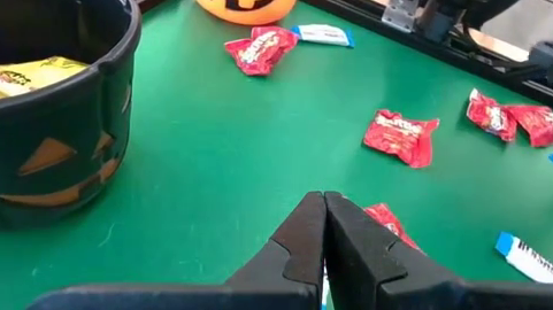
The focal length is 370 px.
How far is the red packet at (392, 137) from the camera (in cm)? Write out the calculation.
Actual size ≈ 7.5 cm
Edges: (366, 132), (431, 145)
Size in pixels = √((431 - 366)² + (145 - 132)²) = 66 px
Depth = focal length × actual size / size in pixels = 370 × 7.5 / 66 = 42.0 cm
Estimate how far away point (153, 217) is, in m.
0.290
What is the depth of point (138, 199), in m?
0.296
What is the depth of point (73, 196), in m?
0.245
